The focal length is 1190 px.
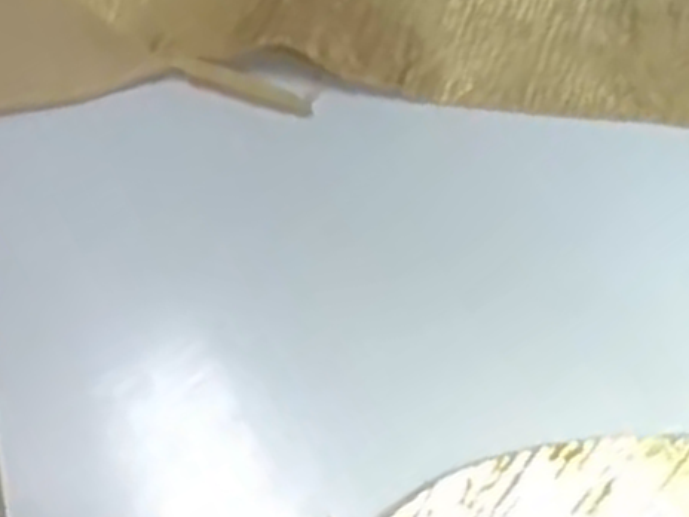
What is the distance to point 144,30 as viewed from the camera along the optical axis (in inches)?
14.03

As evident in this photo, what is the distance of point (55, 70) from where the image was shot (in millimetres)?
354

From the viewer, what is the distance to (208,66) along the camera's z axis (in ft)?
1.158

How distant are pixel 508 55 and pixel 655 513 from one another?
0.136m

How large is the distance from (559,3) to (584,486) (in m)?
0.146

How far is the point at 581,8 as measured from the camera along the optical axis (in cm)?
36.4

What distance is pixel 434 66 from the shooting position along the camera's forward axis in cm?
35.6

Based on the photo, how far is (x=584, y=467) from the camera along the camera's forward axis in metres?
0.310

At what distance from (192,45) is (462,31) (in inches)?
3.24

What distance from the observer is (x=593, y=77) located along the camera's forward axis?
35.5 cm

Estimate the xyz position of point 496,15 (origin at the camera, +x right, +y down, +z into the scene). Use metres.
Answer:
(0.047, -0.075, 0.364)

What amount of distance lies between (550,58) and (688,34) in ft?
0.142

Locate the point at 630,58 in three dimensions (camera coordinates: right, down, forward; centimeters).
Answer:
(8.5, -6.0, 35.6)

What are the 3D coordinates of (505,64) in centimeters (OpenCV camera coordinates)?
(4.8, -5.8, 35.5)

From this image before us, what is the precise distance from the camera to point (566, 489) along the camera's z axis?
309 millimetres

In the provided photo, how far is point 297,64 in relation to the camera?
0.347 meters
